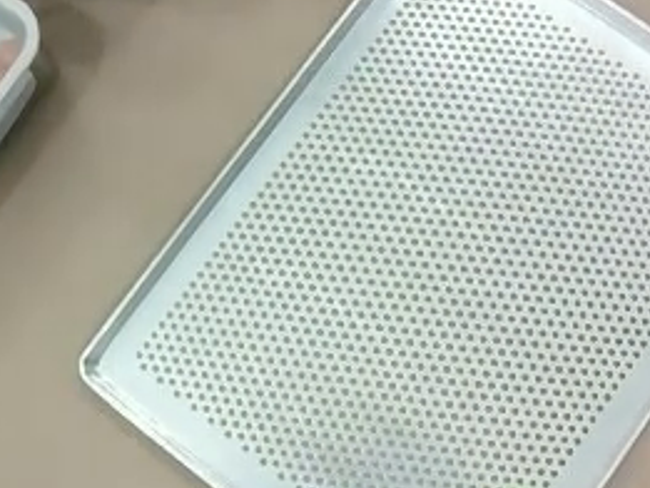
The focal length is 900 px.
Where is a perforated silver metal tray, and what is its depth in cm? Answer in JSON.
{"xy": [469, 250], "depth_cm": 54.7}
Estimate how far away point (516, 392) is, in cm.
52.5
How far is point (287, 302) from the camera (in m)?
0.56
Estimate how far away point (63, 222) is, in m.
0.60
